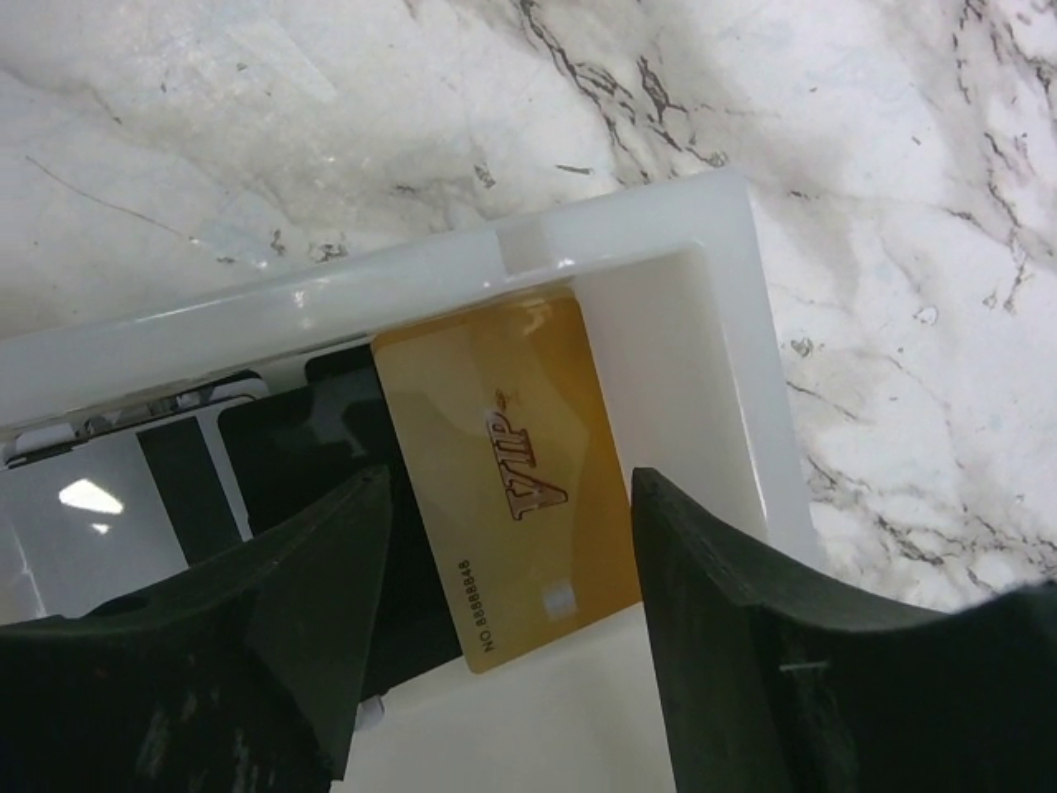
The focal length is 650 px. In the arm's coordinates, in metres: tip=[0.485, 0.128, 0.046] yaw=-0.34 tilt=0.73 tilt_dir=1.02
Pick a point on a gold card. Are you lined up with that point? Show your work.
Gold card: at (492, 392)
Going straight down, the gripper lands at: (495, 459)
Error right in the picture ≈ 0.000 m
Error up in the picture ≈ 0.018 m
Picture right, in the arm's axes = (cos(yaw), sin(yaw)) = (cos(-0.34), sin(-0.34)) = (0.943, -0.333)
Picture up, in the arm's axes = (-sin(yaw), cos(yaw)) = (0.333, 0.943)
Move = error right × picture right + error up × picture up = 0.000 × (0.943, -0.333) + 0.018 × (0.333, 0.943) = (0.006, 0.017) m
Goal = tip + move = (0.485, 0.128) + (0.006, 0.017) = (0.491, 0.145) m
Distance to move = √(0.006² + 0.017²) = 0.018 m
Lined up (within 0.02 m)? 0.018 < 0.02, so yes
